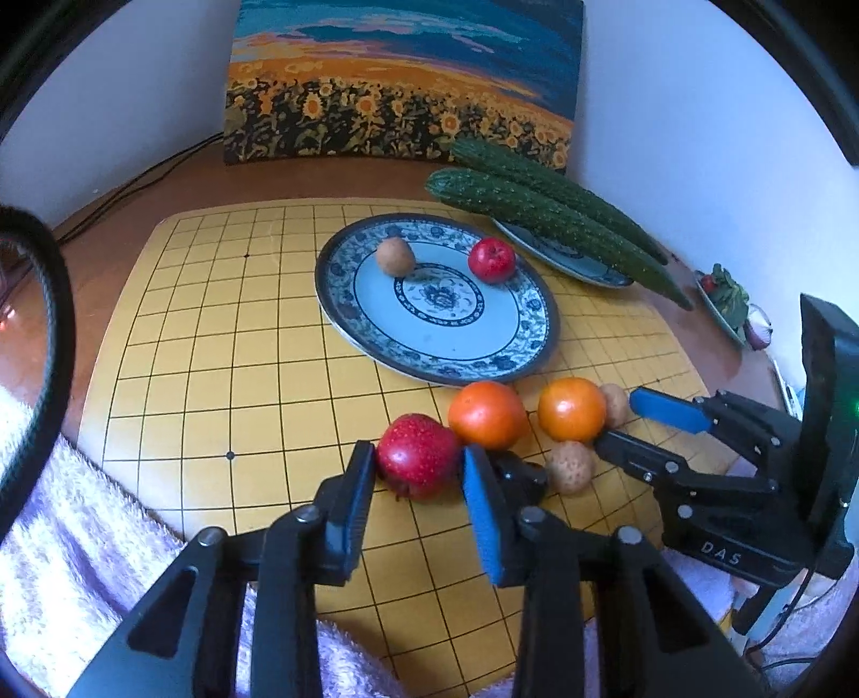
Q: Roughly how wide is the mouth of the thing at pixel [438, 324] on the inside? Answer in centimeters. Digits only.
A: 14
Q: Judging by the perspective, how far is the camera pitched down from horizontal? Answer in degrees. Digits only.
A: 48
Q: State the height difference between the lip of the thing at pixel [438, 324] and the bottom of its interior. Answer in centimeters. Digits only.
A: 1
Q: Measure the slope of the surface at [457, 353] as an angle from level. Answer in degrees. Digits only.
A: 5
